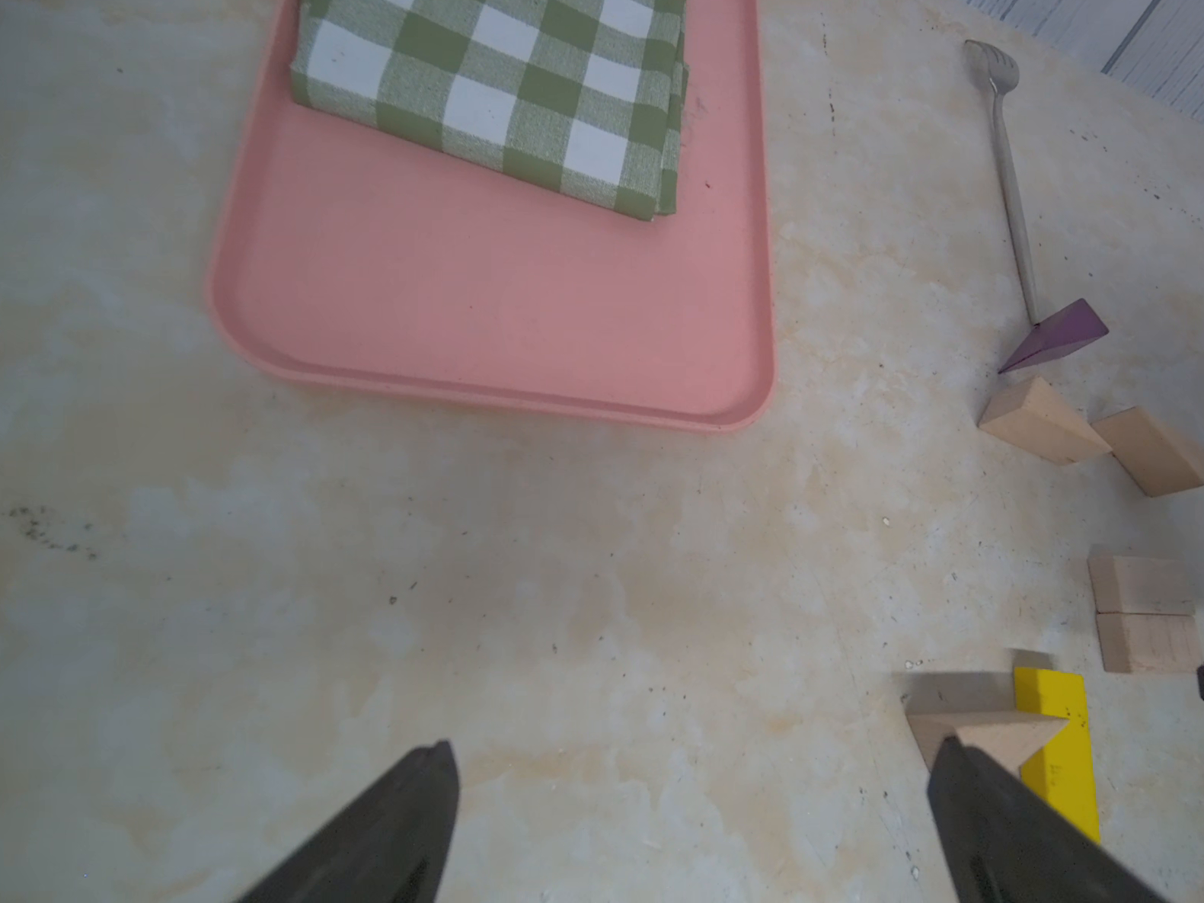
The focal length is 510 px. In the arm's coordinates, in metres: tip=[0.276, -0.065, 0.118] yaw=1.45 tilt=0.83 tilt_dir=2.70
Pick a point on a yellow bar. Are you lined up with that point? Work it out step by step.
Yellow bar: pixel (1050, 691)
Where the gripper would land, going straight down: (578, 690)
Error right in the picture ≈ 0.219 m
Error up in the picture ≈ -0.006 m
Picture right, in the arm's axes = (cos(yaw), sin(yaw)) = (cos(1.45), sin(1.45)) = (0.121, 0.993)
Picture up, in the arm's axes = (-sin(yaw), cos(yaw)) = (-0.993, 0.121)
Move = error right × picture right + error up × picture up = 0.219 × (0.121, 0.993) + (-0.006) × (-0.993, 0.121) = (0.032, 0.217) m
Goal = tip + move = (0.276, -0.065) + (0.032, 0.217) = (0.308, 0.152) m
Distance to move = √(0.032² + 0.217²) = 0.219 m
Lined up (within 0.02 m)? 0.219 ≥ 0.02, so no
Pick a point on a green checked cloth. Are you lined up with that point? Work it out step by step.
Green checked cloth: pixel (537, 81)
Where the gripper would land, going straight down: (578, 690)
Error right in the picture ≈ -0.036 m
Error up in the picture ≈ 0.237 m
Picture right, in the arm's axes = (cos(yaw), sin(yaw)) = (cos(1.45), sin(1.45)) = (0.121, 0.993)
Picture up, in the arm's axes = (-sin(yaw), cos(yaw)) = (-0.993, 0.121)
Move = error right × picture right + error up × picture up = -0.036 × (0.121, 0.993) + 0.237 × (-0.993, 0.121) = (-0.240, -0.007) m
Goal = tip + move = (0.276, -0.065) + (-0.240, -0.007) = (0.036, -0.072) m
Distance to move = √((-0.240)² + (-0.007)²) = 0.240 m
Lined up (within 0.02 m)? 0.240 ≥ 0.02, so no
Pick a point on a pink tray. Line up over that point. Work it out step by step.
Pink tray: pixel (405, 272)
Where the gripper would land, going straight down: (578, 690)
Error right in the picture ≈ -0.078 m
Error up in the picture ≈ 0.149 m
Picture right, in the arm's axes = (cos(yaw), sin(yaw)) = (cos(1.45), sin(1.45)) = (0.121, 0.993)
Picture up, in the arm's axes = (-sin(yaw), cos(yaw)) = (-0.993, 0.121)
Move = error right × picture right + error up × picture up = -0.078 × (0.121, 0.993) + 0.149 × (-0.993, 0.121) = (-0.157, -0.059) m
Goal = tip + move = (0.276, -0.065) + (-0.157, -0.059) = (0.119, -0.124) m
Distance to move = √((-0.157)² + (-0.059)²) = 0.168 m
Already lined up (within 0.02 m)? 0.168 ≥ 0.02, so no
